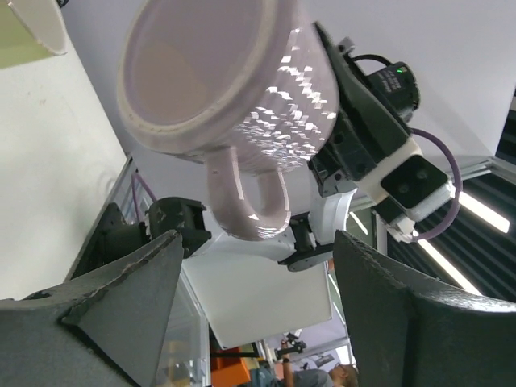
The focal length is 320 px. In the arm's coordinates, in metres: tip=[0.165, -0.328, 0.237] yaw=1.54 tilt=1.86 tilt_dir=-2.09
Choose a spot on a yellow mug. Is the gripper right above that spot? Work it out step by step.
Yellow mug: pixel (33, 38)
Spot straight below the gripper: (258, 235)
Offset right in the picture ~ -0.183 m
Offset up in the picture ~ 0.034 m
Picture right, in the arm's axes = (cos(yaw), sin(yaw)) = (cos(1.54), sin(1.54)) = (0.031, 1.000)
Picture up, in the arm's axes = (-sin(yaw), cos(yaw)) = (-1.000, 0.031)
Move = offset right * picture right + offset up * picture up = -0.183 * (0.031, 1.000) + 0.034 * (-1.000, 0.031) = (-0.040, -0.182) m
Target = tip + move = (0.165, -0.328) + (-0.040, -0.182) = (0.125, -0.510) m
Distance to move = sqrt((-0.040)**2 + (-0.182)**2) = 0.186 m
Lined up (within 0.02 m)? 0.186 >= 0.02, so no
